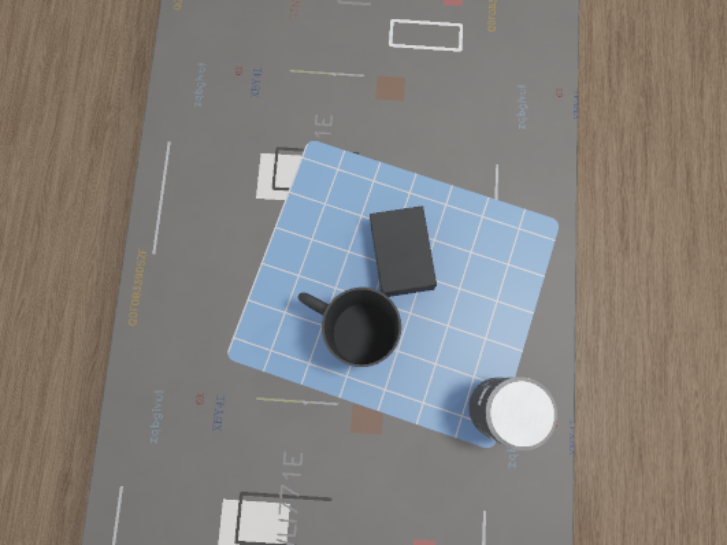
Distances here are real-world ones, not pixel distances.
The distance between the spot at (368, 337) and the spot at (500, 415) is 19 centimetres.
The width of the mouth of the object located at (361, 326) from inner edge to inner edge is 7 centimetres.
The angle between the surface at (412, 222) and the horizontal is 0 degrees.
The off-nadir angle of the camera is 9 degrees.
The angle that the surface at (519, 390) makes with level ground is 0 degrees.
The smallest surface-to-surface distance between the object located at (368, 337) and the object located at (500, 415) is 10 centimetres.
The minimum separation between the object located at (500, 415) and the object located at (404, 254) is 11 centimetres.
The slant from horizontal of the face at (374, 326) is 0 degrees.
